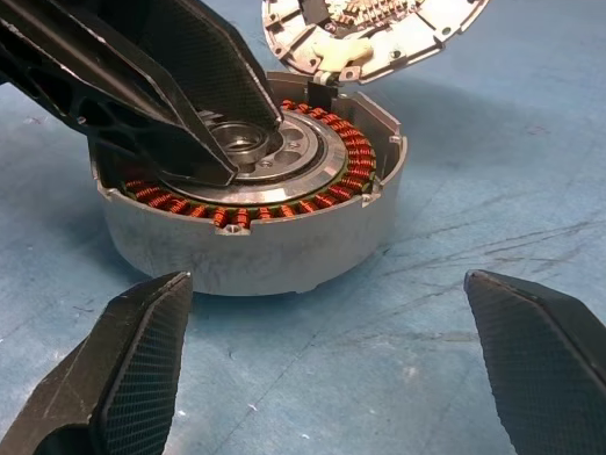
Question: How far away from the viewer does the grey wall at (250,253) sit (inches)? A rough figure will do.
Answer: roughly 5 in

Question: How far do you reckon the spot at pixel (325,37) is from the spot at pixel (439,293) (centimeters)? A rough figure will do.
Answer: roughly 10 cm

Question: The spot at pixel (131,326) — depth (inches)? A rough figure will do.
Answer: roughly 3 in

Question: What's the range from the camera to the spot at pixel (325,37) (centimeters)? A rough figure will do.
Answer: roughly 18 cm

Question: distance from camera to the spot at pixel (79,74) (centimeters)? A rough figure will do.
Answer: roughly 10 cm

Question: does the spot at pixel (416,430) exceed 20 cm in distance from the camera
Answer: no

